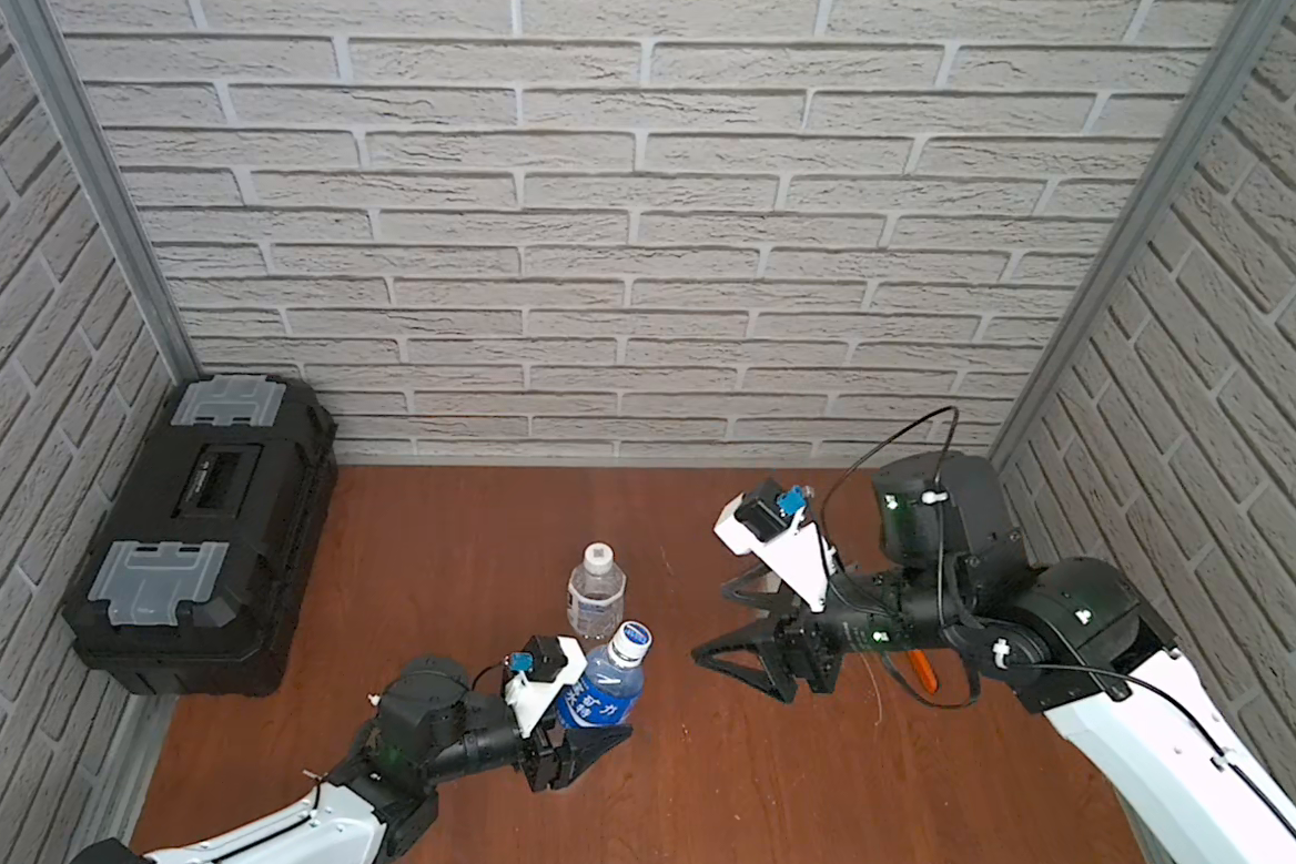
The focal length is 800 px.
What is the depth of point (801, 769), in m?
0.928
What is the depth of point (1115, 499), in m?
0.996
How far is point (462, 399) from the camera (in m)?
1.185
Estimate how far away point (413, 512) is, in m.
1.173
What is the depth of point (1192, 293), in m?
0.880
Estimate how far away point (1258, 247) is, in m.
0.791
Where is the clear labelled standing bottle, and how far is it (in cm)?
(597, 597), 87.1 cm
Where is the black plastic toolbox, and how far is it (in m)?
(195, 578), 0.870 m
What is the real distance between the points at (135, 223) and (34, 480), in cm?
34.0
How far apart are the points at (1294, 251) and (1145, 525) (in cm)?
31.9
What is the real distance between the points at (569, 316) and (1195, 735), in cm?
83.8
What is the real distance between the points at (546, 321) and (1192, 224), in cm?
74.4
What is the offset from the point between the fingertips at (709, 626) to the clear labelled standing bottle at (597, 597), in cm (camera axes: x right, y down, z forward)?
-8.2, -0.7, 23.1
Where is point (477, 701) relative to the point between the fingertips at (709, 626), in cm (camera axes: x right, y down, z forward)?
-18.4, 5.9, -0.4
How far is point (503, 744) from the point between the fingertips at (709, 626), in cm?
21.3
